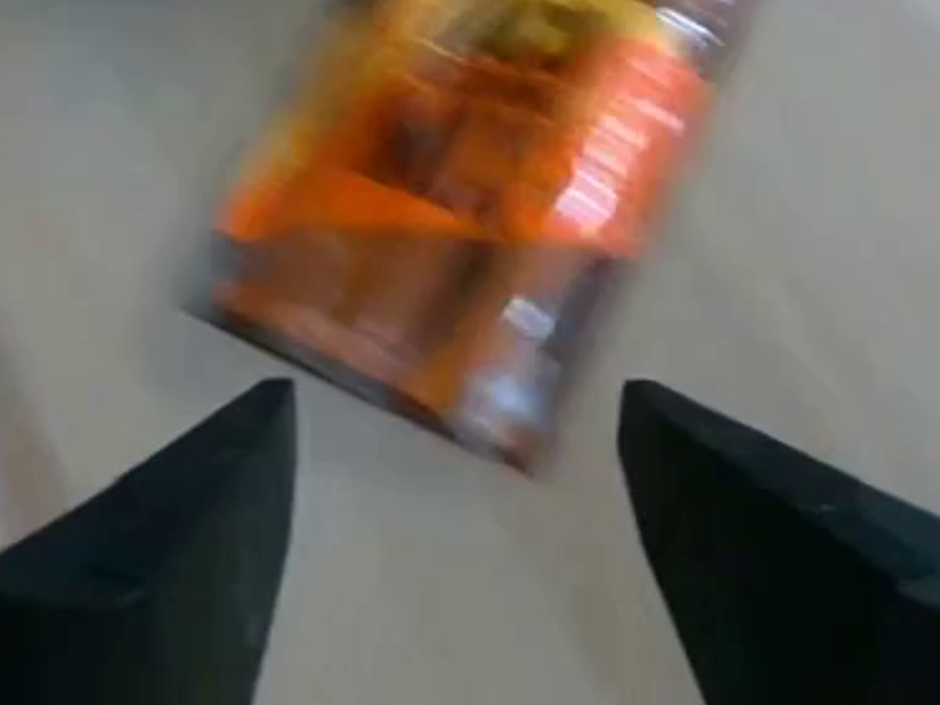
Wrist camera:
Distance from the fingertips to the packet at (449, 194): 5.2 centimetres.
